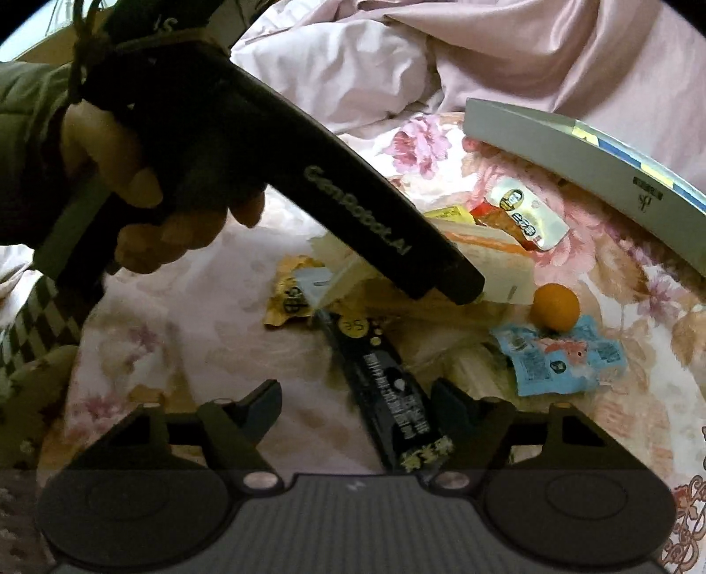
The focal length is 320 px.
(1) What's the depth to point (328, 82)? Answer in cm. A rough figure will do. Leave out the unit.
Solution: 34
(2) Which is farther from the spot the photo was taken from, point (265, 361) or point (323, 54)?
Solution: point (323, 54)
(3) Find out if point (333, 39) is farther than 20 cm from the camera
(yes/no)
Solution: yes
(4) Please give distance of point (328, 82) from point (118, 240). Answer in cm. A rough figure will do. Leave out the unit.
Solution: 36
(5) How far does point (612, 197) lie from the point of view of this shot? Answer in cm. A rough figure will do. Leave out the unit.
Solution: 16
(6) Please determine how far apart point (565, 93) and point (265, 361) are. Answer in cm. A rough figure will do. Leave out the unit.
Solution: 53
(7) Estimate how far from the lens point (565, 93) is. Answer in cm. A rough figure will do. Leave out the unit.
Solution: 34
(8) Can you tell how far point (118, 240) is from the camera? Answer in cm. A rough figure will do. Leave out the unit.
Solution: 10
